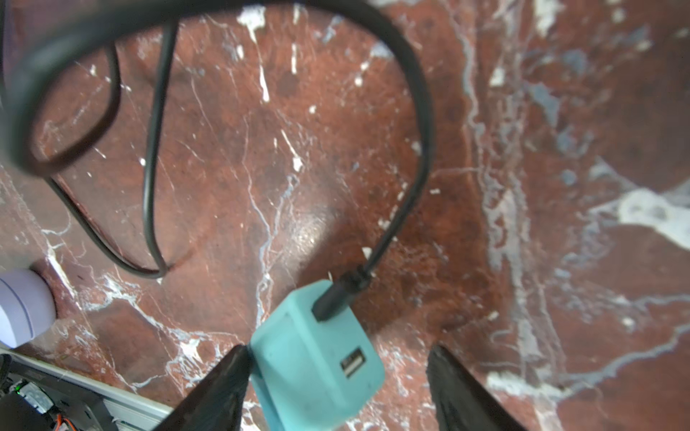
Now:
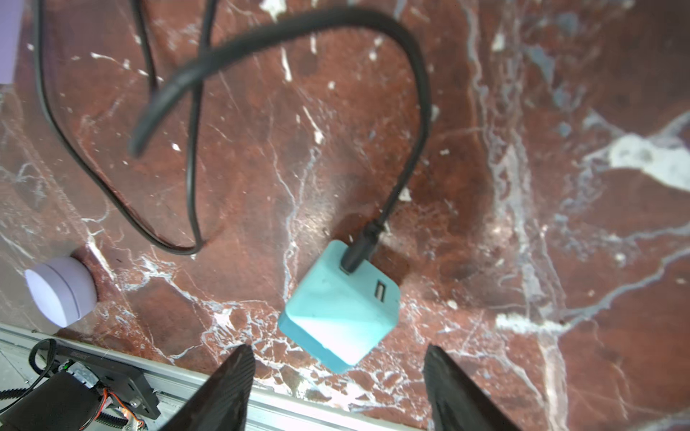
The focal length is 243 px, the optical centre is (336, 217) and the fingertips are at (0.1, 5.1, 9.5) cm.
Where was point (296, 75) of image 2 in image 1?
[274, 96]
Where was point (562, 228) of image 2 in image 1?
[564, 285]
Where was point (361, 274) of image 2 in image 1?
[335, 325]
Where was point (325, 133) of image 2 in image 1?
[304, 160]
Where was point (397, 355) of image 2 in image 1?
[378, 406]
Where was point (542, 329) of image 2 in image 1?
[538, 393]
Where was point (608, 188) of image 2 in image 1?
[616, 245]
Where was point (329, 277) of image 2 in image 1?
[299, 326]
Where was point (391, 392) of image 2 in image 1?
out of view
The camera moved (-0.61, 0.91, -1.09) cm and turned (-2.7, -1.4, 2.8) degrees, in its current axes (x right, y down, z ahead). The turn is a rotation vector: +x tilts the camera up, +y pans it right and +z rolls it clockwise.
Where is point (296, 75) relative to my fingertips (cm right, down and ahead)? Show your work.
In image 1: (274, 96)
Lens distortion: small
With the camera's turn undone = (274, 96) rotated by (2.7, 1.4, -2.8) degrees = (273, 85)
Parallax in x = 273 − 296 = -23 px
Pixels from centre = 273 − 336 = -63 px
Depth = (focal length × move right − pixels from centre × move ahead) ÷ parallax = (243 × (-0.61) − (-63) × (-1.09)) ÷ (-23) = (-148.23 − 68.67) ÷ (-23) = -216.9 ÷ (-23) = 9.4 cm
Right of the camera ≈ -1.6 cm
Down from the camera ≈ -5.1 cm
Offset = (right, down, depth) − fingertips = (-1.6, -5.1, 9.4) − (0.1, 5.1, 9.5) = (-1.7, -10.2, -0.1) cm
Would the fingertips close on that exact spot? no
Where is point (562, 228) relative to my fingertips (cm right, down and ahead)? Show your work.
In image 1: (564, 285)
Lens distortion: small, but non-square pixels can throw off triangulation
Depth ≈ 8.6 cm
Right of the camera = (x − centre x) × depth ÷ focal length = (562 − 336) × 8.6 ÷ 243 = 8.0 cm
Down from the camera = (y − centre y) × depth ÷ focal length = (228 − 217) × 8.6 ÷ 243 = 0.4 cm
Offset = (right, down, depth) − fingertips = (8.0, 0.4, 8.6) − (0.1, 5.1, 9.5) = (7.9, -4.7, -0.9) cm
Would the fingertips close on that exact spot? no
